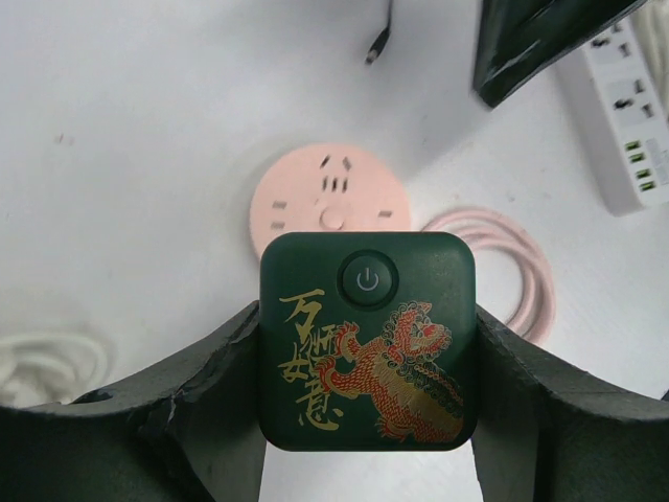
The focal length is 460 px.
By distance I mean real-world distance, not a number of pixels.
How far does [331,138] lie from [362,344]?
23.6 cm

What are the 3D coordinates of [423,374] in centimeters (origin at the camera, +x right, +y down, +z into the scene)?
(2.2, 3.1, 11.2)

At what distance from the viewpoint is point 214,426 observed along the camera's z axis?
8.4 centimetres

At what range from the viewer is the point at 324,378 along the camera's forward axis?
0.374ft

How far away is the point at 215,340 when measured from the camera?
0.355 ft

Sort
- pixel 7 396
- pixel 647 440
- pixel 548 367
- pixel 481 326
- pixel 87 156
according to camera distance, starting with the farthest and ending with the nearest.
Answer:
1. pixel 87 156
2. pixel 7 396
3. pixel 481 326
4. pixel 548 367
5. pixel 647 440

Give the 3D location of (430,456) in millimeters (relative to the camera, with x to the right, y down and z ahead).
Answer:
(64, 137, 295)

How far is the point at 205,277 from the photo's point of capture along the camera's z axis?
0.303m

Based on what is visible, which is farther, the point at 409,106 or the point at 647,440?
the point at 409,106

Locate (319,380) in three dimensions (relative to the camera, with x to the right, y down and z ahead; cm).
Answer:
(-0.4, 3.2, 11.4)

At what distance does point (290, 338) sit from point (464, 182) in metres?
0.248

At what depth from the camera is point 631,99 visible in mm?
314

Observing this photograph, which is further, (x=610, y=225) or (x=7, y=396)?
(x=610, y=225)

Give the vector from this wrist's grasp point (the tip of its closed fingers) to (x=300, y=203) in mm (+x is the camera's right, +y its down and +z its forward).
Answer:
(-33, -49, 137)

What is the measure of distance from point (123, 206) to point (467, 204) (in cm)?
23.4

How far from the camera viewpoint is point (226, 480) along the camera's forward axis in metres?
0.091

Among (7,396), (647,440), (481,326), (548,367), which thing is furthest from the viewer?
(7,396)

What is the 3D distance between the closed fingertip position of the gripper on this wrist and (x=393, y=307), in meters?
0.036

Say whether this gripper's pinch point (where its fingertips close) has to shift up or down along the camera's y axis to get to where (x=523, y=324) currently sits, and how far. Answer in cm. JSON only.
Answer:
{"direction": "down", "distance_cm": 3.3}

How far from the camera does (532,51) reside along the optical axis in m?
0.203

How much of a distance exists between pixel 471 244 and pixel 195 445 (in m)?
0.269

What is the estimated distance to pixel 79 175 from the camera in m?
0.307

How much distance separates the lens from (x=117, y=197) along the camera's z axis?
0.306 metres

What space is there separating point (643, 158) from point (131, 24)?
14.73 inches

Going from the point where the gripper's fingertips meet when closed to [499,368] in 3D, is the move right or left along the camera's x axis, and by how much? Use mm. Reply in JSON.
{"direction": "right", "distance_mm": 22}

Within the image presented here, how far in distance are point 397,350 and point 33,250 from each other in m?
0.275

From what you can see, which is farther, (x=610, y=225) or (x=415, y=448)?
(x=610, y=225)
